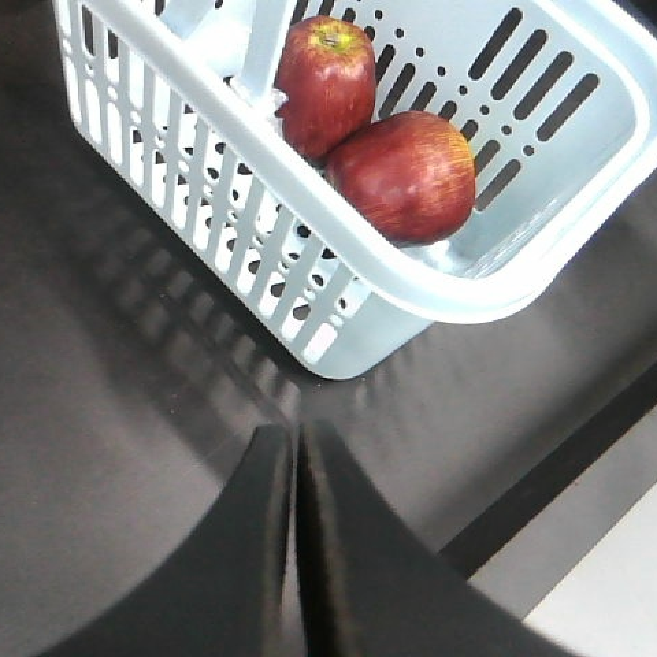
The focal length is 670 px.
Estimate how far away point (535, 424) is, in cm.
37.8
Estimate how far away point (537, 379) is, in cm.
39.2
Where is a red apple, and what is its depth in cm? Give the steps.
Pixel: (404, 170)
Endpoints: (365, 128), (462, 225)
Size in the image = √((462 − 365)² + (225 − 128)²) = 137 px
True size ≈ 7.4 cm
Distance = focal length × true size / size in the image = 670 × 7.4 / 137 = 36.2 cm
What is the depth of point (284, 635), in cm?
29.4
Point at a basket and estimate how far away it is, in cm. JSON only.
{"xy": [565, 99], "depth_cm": 34.8}
